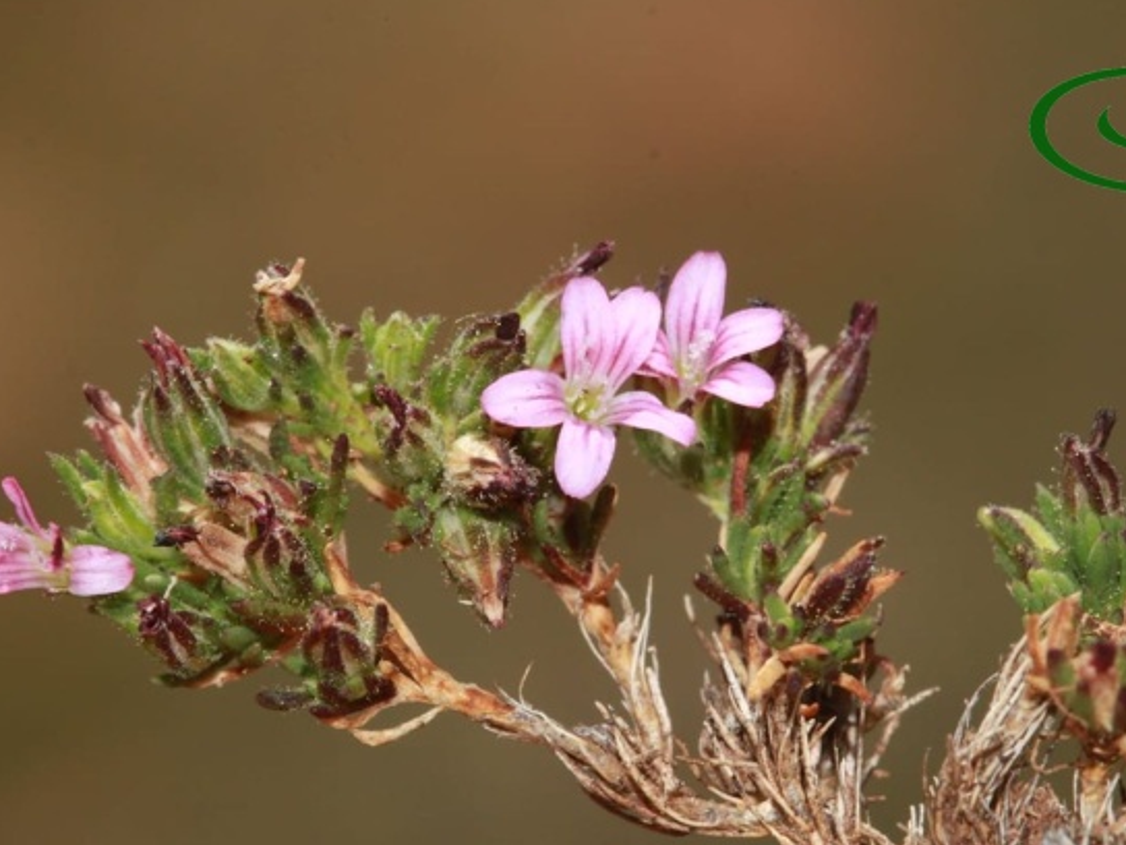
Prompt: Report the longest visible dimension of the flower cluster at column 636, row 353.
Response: 0.010 m

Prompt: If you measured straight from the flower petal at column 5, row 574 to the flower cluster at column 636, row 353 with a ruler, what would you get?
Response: 0.023 m

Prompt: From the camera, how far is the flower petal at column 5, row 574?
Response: 0.090 m

